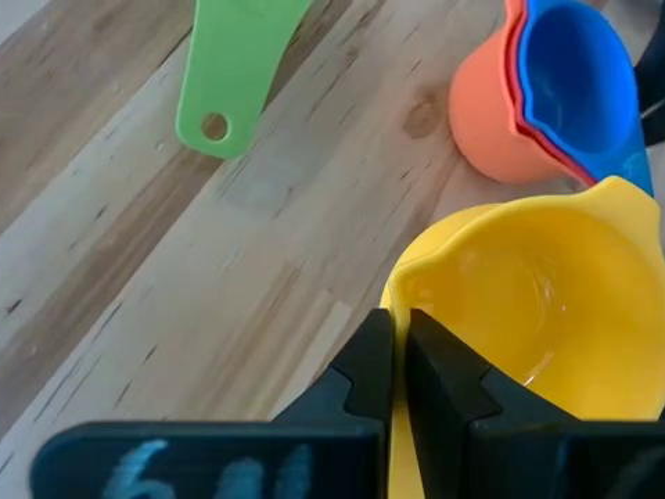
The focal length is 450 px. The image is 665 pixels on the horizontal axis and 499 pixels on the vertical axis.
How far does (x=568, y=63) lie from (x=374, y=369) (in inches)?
8.56

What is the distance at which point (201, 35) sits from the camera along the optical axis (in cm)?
17.2

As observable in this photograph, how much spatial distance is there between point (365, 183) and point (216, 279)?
0.279ft

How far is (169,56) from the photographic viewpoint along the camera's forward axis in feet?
0.65

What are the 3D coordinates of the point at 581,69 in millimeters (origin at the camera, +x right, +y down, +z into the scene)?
(128, -92, 222)

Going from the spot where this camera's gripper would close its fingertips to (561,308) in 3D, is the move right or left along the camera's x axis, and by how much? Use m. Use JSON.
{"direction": "right", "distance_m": 0.050}

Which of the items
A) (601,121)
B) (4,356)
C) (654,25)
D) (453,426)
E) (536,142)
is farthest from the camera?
(654,25)

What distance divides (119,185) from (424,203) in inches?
5.64

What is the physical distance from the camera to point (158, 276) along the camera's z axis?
0.19 meters

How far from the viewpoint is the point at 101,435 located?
0.118 feet

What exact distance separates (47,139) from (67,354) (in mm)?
82

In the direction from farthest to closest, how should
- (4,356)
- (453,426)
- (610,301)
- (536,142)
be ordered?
1. (536,142)
2. (4,356)
3. (610,301)
4. (453,426)

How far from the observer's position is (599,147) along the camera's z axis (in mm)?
210

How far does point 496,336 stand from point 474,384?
6.6 centimetres

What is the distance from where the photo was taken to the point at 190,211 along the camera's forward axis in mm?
194

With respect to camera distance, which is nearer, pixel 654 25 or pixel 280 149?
pixel 280 149

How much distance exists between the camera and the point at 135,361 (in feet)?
0.59

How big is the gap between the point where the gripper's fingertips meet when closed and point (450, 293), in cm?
2.4

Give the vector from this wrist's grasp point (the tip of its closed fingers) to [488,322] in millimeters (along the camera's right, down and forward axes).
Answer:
(28, 1, 19)

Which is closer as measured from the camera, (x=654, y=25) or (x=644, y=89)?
(x=644, y=89)

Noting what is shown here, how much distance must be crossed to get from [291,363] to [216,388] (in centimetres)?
3.3

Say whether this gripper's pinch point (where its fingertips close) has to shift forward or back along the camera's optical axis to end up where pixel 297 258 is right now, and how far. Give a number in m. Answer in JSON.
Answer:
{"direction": "forward", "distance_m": 0.099}

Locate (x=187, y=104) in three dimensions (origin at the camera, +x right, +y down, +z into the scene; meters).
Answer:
(-0.055, -0.055, 0.175)

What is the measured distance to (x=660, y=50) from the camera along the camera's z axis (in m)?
0.22

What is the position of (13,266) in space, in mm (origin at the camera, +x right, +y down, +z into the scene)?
(-116, 6, 170)

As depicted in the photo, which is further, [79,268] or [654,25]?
[654,25]

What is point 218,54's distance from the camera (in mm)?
175
